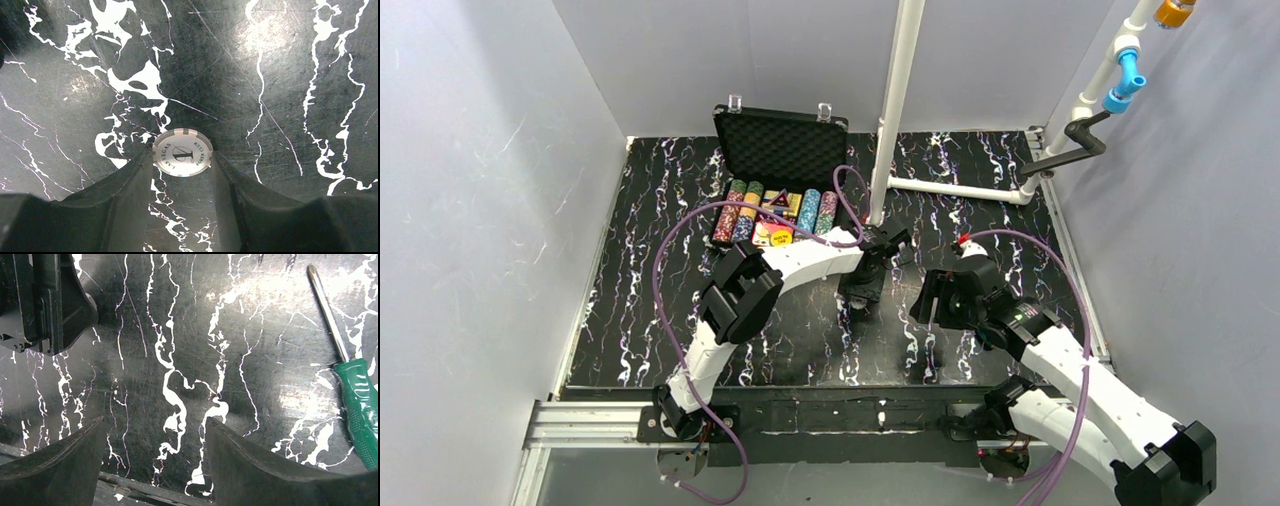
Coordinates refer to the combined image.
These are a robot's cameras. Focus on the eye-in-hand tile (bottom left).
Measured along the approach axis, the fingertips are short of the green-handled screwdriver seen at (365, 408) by 14 mm.
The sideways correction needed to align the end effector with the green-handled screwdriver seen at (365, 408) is 146 mm right.
